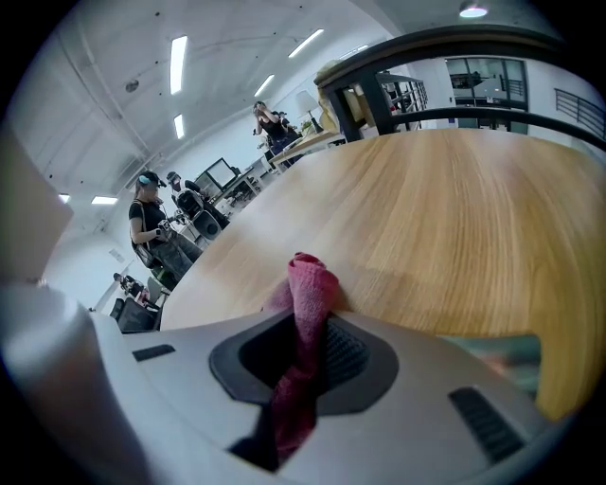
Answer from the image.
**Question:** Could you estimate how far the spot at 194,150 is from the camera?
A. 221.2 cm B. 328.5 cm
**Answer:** B

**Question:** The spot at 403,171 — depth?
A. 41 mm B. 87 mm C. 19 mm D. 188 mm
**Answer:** D

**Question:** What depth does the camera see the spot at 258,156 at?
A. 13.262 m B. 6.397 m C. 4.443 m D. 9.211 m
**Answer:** C

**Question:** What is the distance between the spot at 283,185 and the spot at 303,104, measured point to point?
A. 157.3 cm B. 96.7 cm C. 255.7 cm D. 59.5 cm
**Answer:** B

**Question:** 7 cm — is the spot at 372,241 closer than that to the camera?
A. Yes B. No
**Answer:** B

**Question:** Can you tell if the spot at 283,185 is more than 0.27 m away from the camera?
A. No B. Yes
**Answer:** B

